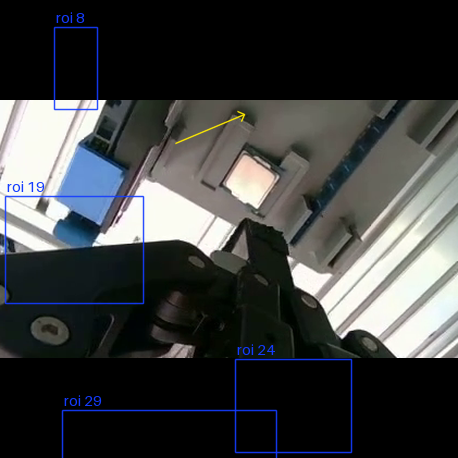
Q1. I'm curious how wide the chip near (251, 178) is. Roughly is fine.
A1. 0.03 m

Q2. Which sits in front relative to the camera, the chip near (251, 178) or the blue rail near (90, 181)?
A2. the blue rail

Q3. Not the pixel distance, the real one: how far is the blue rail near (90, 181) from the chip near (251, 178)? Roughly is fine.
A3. 0.16 m

